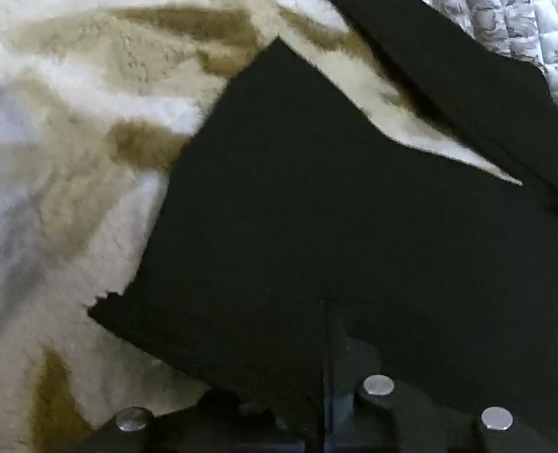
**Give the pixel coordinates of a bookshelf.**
Not in frame

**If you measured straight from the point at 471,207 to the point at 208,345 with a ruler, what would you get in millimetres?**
132 mm

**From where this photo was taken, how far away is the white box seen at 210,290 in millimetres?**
Not in the image

